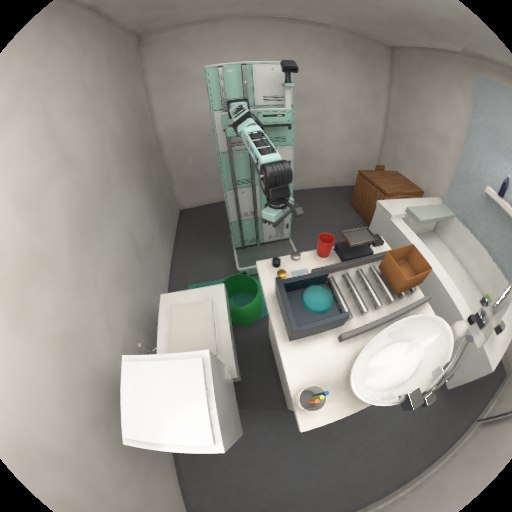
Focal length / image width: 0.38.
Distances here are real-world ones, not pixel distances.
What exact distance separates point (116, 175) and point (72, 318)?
3.307 feet

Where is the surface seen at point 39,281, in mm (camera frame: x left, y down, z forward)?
(809, 95, 407)

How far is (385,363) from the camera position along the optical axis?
48.0 cm

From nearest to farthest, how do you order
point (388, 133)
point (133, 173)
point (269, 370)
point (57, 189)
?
point (57, 189)
point (269, 370)
point (133, 173)
point (388, 133)

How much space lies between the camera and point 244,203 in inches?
60.15

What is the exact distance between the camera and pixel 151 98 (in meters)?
1.554

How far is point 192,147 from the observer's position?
7.091ft

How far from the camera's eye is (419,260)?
0.634 m

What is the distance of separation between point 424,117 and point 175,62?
10.305 ft

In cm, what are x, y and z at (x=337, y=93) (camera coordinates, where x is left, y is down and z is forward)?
(-109.9, -219.1, 185.3)

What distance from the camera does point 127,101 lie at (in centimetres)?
109.9

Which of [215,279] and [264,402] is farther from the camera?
[215,279]

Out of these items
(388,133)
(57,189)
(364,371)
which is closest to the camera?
(364,371)

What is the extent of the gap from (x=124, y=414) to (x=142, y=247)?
1.291 m

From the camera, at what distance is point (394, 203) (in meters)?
1.567

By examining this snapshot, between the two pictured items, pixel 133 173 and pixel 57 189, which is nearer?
pixel 57 189

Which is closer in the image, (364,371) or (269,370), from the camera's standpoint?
(364,371)

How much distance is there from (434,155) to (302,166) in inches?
77.01

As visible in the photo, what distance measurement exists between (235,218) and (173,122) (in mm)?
1568

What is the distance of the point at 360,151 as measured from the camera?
2.552m

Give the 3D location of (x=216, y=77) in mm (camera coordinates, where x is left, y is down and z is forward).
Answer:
(235, -1064, 815)

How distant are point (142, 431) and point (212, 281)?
4.952ft

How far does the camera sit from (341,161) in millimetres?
2660
